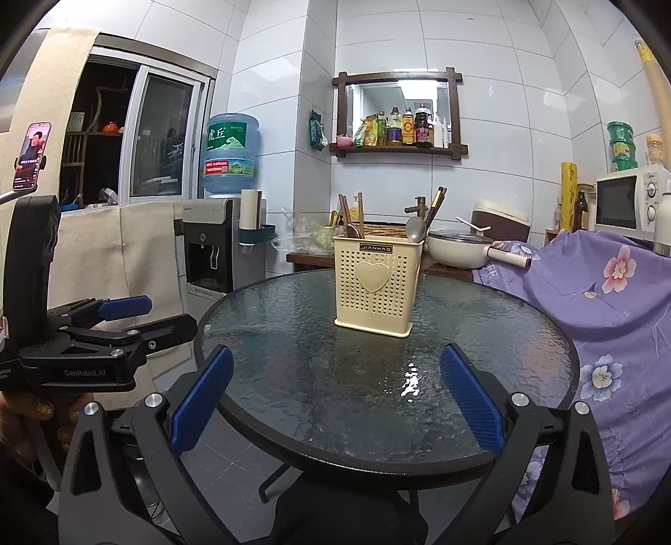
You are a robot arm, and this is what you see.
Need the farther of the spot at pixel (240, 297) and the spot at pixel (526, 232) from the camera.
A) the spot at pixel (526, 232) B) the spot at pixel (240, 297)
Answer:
A
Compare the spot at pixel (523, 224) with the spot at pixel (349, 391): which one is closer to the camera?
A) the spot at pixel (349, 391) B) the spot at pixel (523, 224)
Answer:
A
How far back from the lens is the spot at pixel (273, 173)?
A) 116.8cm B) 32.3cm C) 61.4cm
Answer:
A
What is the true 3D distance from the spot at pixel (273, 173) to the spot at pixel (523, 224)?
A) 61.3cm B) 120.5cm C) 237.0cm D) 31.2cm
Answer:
B
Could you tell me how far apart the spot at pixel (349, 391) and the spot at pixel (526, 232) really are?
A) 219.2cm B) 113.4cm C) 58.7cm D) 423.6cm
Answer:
B
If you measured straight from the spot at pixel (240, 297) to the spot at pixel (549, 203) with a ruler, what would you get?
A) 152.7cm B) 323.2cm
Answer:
A
